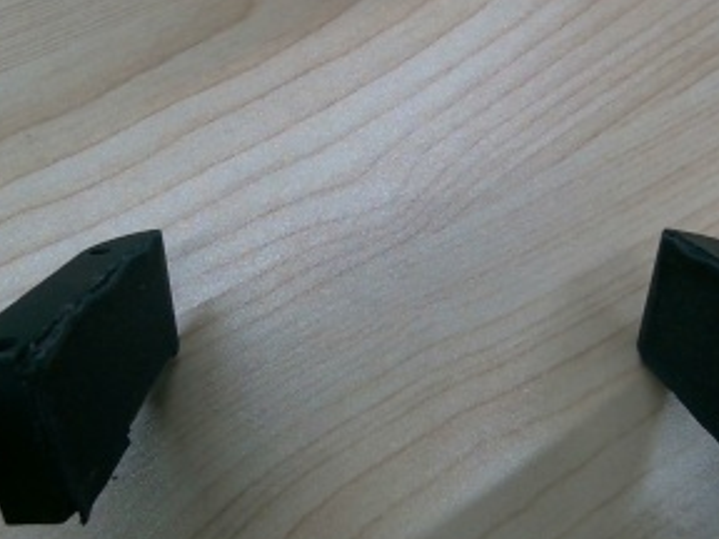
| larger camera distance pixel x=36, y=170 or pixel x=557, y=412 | Pixel x=36, y=170 |
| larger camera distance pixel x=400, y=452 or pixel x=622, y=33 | Pixel x=622, y=33 |
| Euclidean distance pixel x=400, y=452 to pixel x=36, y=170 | 9 cm |
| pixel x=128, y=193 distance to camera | 11 cm |
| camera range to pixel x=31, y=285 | 10 cm |
